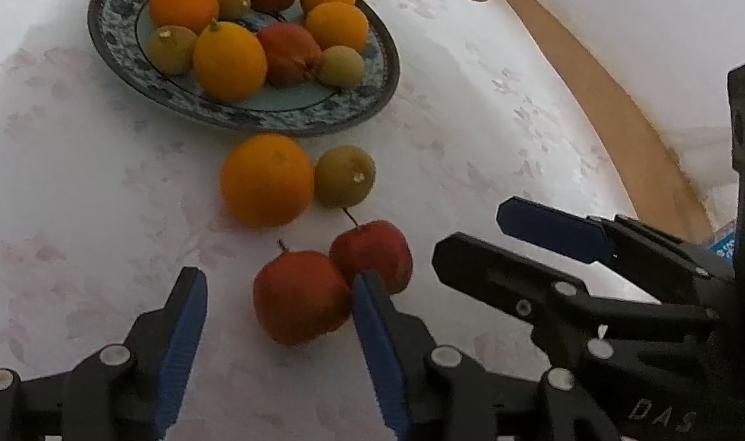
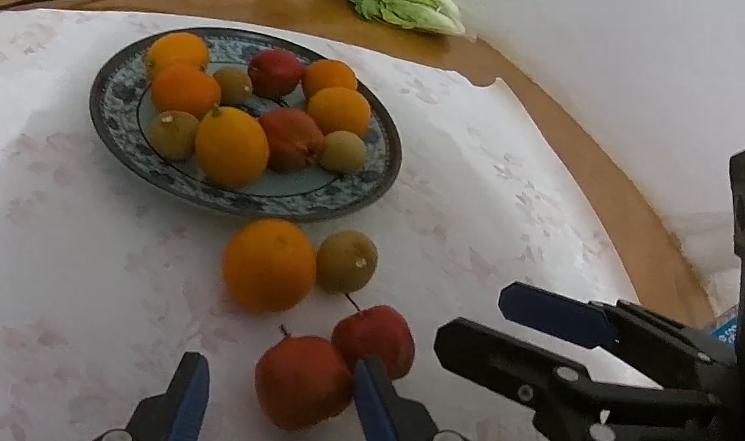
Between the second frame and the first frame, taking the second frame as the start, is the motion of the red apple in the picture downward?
No.
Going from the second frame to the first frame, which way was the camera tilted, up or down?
Down.
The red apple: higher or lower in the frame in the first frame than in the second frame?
Higher.
